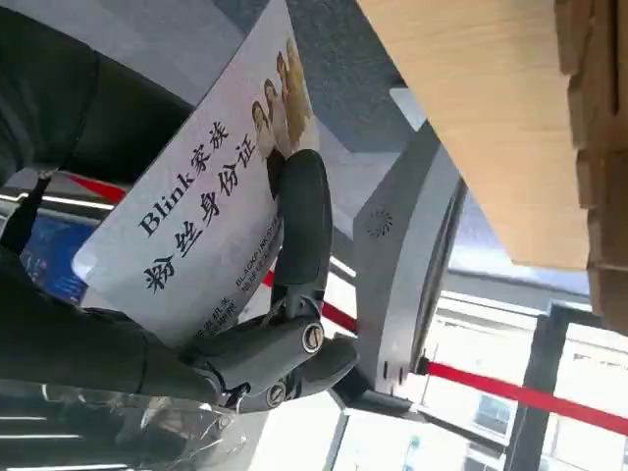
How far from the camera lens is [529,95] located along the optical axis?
272 millimetres

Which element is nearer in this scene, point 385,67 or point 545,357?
point 385,67

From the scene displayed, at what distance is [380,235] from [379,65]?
58.3cm

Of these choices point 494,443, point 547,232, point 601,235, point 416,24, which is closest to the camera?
point 601,235

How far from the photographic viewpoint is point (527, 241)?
0.48 meters

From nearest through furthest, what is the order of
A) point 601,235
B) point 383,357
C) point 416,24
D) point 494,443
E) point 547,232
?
point 601,235
point 416,24
point 547,232
point 383,357
point 494,443

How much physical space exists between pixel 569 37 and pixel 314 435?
380.6 cm

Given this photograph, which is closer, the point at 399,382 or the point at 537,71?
the point at 537,71

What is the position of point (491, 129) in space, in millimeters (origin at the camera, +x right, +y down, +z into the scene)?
(127, -77, 315)

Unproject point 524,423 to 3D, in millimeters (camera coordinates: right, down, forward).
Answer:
(1427, 1282, 2971)

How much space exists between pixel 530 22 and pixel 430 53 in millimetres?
56

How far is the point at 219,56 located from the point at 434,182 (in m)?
0.99

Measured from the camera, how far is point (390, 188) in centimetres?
136.6

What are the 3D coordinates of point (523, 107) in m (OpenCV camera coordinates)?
(0.135, -0.083, 0.284)

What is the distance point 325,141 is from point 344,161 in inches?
7.32

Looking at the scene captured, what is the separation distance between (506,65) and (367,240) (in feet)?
3.57

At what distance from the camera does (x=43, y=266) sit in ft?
20.04

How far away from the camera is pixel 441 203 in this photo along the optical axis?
142.8cm

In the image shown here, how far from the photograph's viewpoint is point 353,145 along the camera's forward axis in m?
2.02

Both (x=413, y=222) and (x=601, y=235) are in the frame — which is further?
(x=413, y=222)

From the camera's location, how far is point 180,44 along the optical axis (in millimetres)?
1691

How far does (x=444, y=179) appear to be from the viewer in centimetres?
140.8

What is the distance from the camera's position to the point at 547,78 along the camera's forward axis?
0.26m
